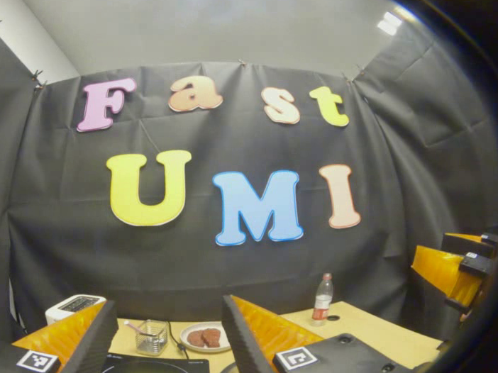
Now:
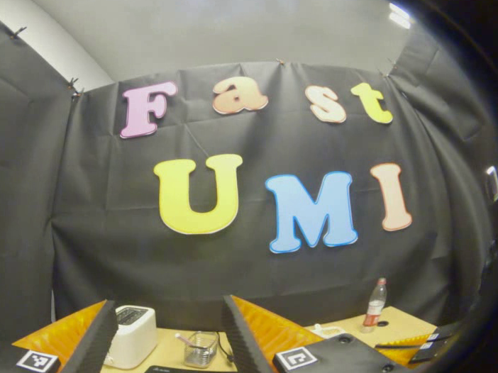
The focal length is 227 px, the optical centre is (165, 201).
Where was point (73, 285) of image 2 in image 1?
[29, 275]
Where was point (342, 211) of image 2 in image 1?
[288, 208]
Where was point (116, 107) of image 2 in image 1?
[76, 101]
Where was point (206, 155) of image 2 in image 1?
[157, 151]
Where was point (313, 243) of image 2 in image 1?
[258, 237]
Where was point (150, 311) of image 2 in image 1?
[100, 299]
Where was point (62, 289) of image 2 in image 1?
[19, 279]
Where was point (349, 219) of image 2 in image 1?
[294, 216]
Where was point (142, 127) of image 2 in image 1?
[99, 121]
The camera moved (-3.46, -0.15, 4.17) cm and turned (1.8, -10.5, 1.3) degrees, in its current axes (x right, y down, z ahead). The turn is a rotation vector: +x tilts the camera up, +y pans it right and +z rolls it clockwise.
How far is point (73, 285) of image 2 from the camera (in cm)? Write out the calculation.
Match in image 1: (29, 275)
Lens distortion: too large to triangulate
Estimated depth: about 91.1 cm
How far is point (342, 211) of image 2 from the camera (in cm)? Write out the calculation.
Match in image 1: (288, 208)
Lens distortion: too large to triangulate
Estimated depth: about 67.5 cm
